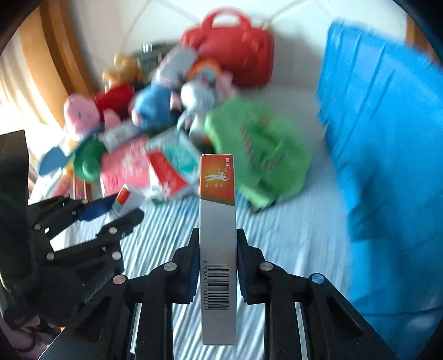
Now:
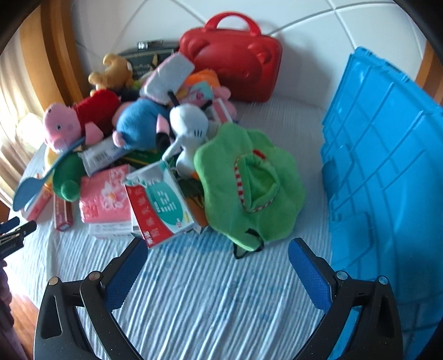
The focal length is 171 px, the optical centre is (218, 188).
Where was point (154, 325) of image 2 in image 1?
hidden
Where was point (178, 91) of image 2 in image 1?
[186, 78]
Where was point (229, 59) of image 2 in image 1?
[227, 49]
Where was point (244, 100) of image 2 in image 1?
[246, 84]
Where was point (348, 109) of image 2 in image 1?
[333, 71]
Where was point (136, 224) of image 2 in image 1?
[155, 183]
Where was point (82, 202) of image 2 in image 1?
[102, 177]
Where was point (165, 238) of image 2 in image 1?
[183, 187]
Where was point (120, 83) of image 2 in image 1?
[132, 78]
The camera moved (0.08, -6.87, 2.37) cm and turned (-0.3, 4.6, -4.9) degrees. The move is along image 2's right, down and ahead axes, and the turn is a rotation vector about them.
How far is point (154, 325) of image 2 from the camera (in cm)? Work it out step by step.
Same point in image 1: hidden, so can't triangulate
Estimated depth: about 19.3 cm
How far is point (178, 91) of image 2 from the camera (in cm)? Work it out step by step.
Same point in image 1: (186, 78)
Lens distortion: too large to triangulate
Estimated depth: about 25.3 cm
